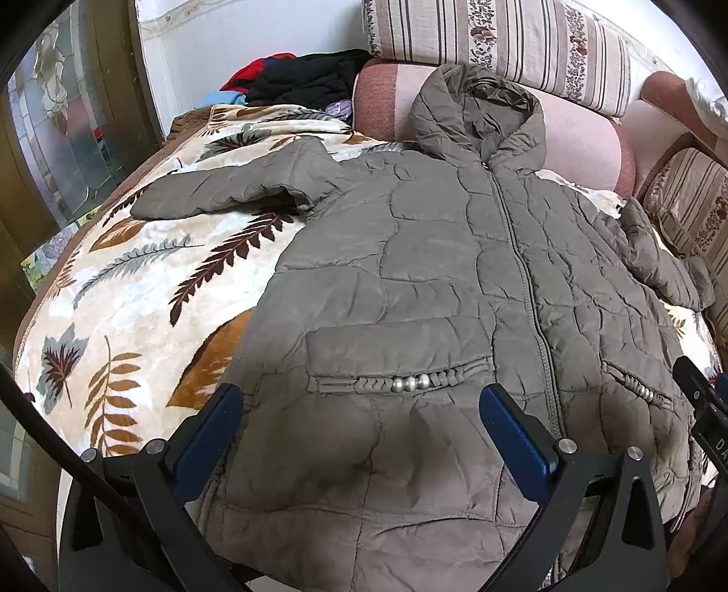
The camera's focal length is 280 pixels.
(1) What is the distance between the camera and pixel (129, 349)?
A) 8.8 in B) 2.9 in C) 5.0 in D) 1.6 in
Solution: A
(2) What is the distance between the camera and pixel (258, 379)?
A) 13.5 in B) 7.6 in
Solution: B
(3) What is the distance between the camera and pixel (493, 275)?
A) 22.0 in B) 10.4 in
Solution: B
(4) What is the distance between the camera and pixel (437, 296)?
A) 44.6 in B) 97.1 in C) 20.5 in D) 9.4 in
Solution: D
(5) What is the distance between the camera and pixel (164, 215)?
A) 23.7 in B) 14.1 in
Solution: B
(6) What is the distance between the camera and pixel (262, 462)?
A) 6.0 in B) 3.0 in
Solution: A
